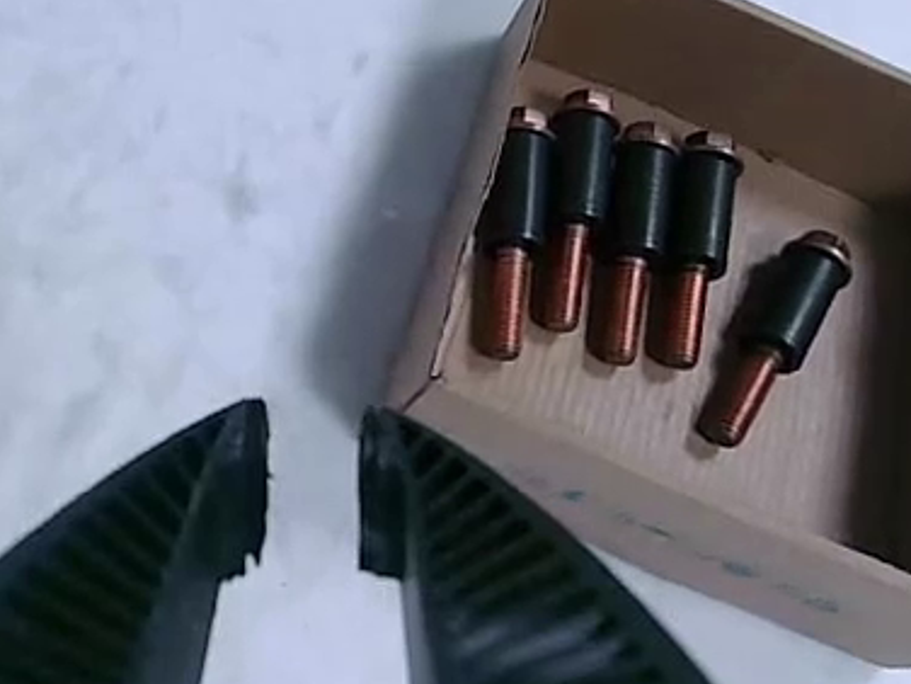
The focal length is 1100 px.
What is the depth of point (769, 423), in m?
0.290
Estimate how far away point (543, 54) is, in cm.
31.9
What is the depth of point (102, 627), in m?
0.094
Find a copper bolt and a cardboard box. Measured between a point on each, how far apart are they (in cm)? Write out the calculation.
Copper bolt: pixel (742, 391), depth ≈ 28.3 cm
Cardboard box: pixel (875, 515), depth ≈ 28.5 cm
Difference across the image ≈ 4.7 cm
Depth difference = 28.5 - 28.3 = 0.2 cm
Distance = sqrt(difference across the image^2 + depth difference^2) = sqrt(4.7^2 + 0.2^2) = 4.7 cm
